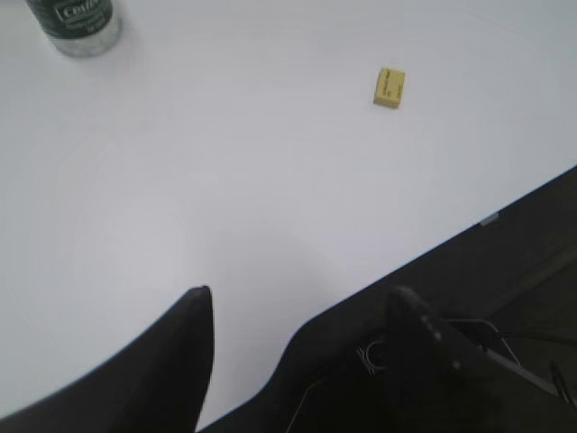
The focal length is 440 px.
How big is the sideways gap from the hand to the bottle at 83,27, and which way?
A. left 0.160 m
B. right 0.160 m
A

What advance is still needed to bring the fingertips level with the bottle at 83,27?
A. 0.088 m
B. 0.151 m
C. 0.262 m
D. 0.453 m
C

